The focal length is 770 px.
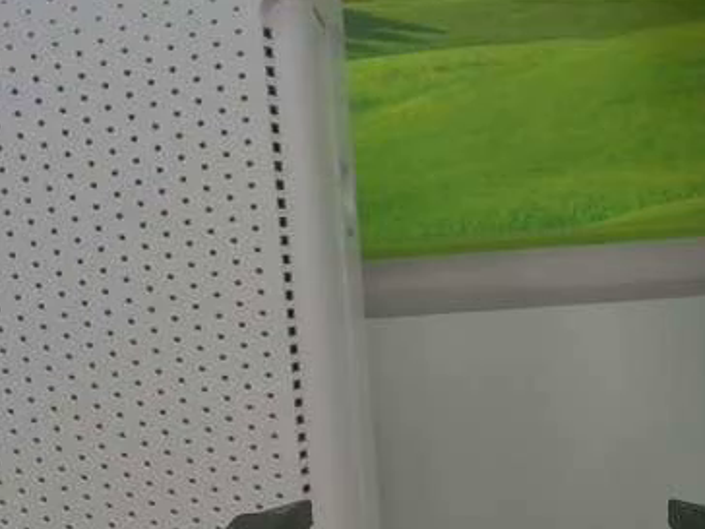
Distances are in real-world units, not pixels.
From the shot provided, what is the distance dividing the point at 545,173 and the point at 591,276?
0.528 feet

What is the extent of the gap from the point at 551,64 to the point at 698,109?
21.5 centimetres

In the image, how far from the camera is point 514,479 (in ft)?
3.595

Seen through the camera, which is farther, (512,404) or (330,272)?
(512,404)

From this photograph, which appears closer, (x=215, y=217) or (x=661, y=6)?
(x=215, y=217)

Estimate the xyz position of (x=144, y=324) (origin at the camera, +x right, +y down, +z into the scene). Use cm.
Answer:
(-16.0, 4.8, 61.7)

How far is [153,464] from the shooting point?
62.0 cm

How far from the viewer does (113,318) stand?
2.034 feet

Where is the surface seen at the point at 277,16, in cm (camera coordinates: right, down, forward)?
(-5.4, -18.5, 60.4)

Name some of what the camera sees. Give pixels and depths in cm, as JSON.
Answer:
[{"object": "appliance", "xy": [64, 351], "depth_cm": 62.6}]

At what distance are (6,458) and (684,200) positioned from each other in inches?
34.83

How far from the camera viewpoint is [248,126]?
60.3cm

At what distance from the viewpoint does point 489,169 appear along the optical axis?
42.73 inches

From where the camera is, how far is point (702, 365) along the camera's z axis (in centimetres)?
104.6

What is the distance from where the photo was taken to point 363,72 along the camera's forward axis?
110.5 centimetres

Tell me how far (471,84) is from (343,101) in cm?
33.8

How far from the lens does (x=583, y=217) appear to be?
42.00 inches
